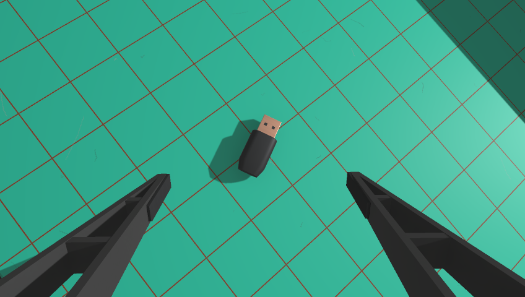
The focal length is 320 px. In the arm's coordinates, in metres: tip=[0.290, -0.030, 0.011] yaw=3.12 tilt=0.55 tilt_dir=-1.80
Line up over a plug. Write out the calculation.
Plug: at (259, 147)
Where the gripper would land: (248, 187)
Error right in the image ≈ 0.006 m
Error up in the image ≈ 0.023 m
Image right, in the arm's axes = (cos(yaw), sin(yaw)) = (cos(3.12), sin(3.12)) = (-1.000, 0.022)
Image up, in the arm's axes = (-sin(yaw), cos(yaw)) = (-0.022, -1.000)
Move = error right × image right + error up × image up = 0.006 × (-1.000, 0.022) + 0.023 × (-0.022, -1.000) = (-0.007, -0.023) m
New position = tip + move = (0.290, -0.030) + (-0.007, -0.023) = (0.283, -0.053) m
Distance to move = √((-0.007)² + (-0.023)²) = 0.024 m
Lined up to begin with (within 0.02 m)? 0.024 ≥ 0.02, so no
